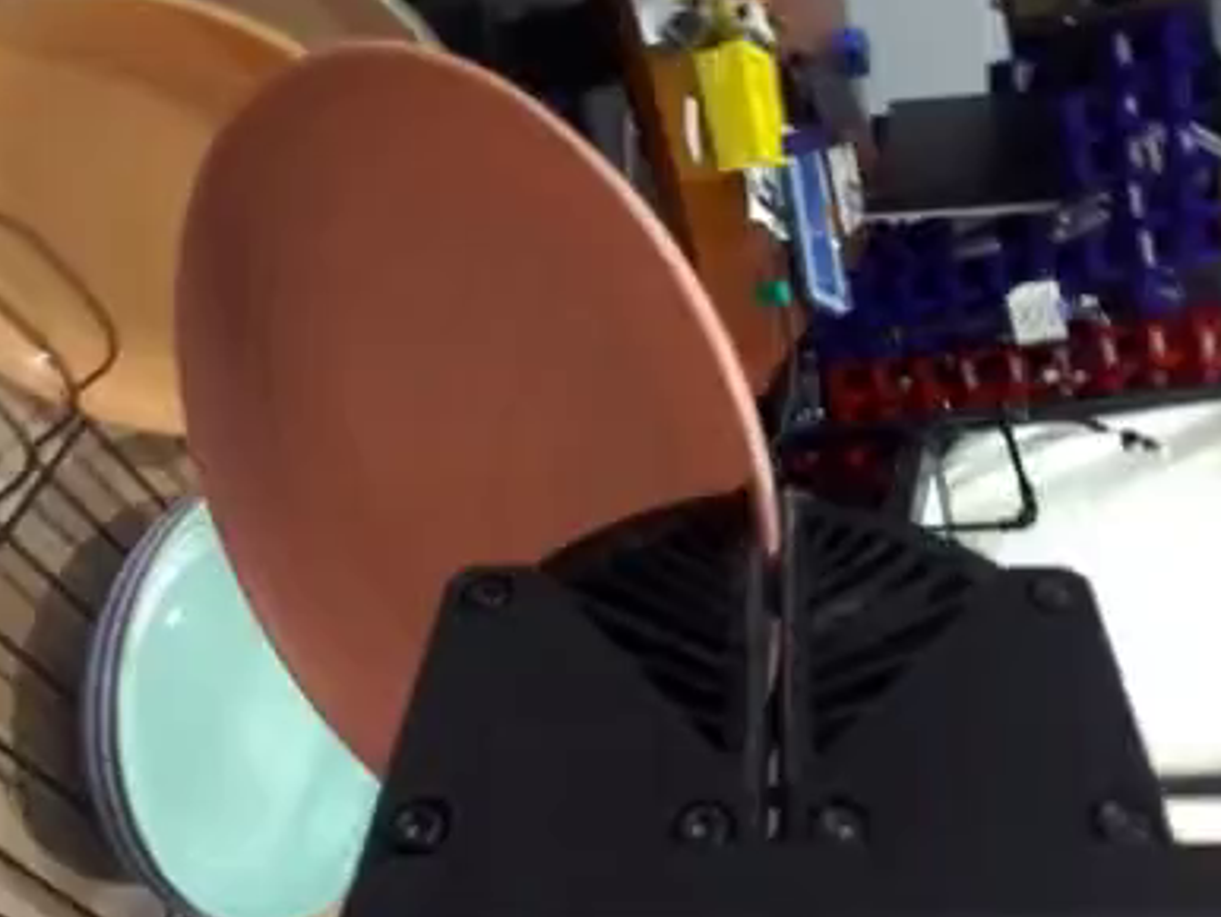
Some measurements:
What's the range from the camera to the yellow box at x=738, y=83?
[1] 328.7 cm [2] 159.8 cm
2
